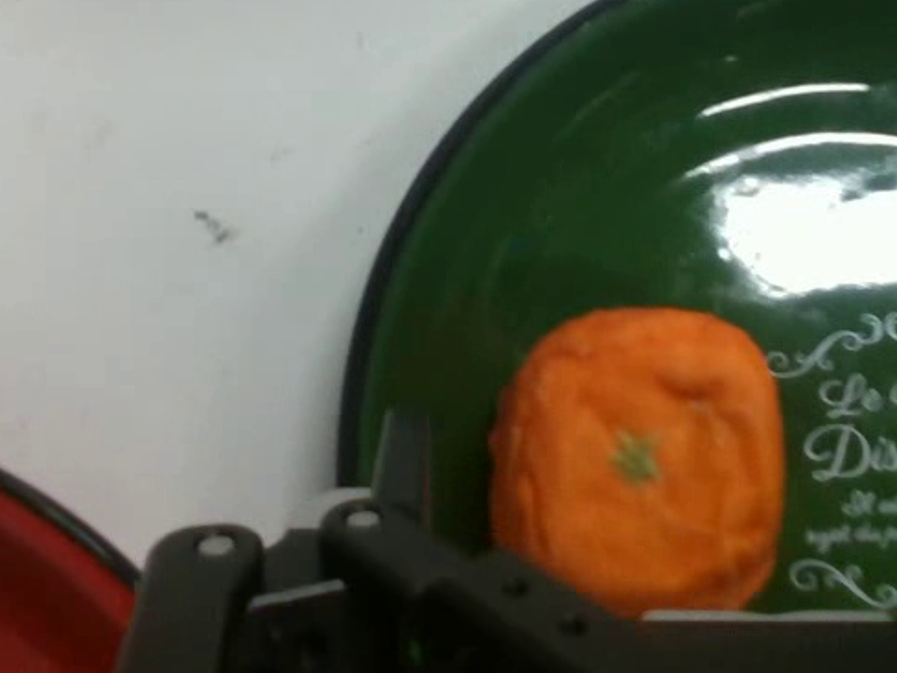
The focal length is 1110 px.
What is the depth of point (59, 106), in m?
0.268
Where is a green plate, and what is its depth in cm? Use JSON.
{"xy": [805, 135], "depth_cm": 25.9}
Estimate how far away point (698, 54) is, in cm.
25.3
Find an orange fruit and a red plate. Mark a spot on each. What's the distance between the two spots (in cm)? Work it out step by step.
Orange fruit: at (641, 476), depth ≈ 19.7 cm
Red plate: at (15, 589), depth ≈ 22.0 cm
Gap in the image plane ≈ 12.2 cm
Depth gap = 22.0 - 19.7 = 2.3 cm
Distance = √(gap in the image plane² + depth gap²) = √(12.2² + 2.3²) = 12.4 cm
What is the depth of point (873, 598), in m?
0.233
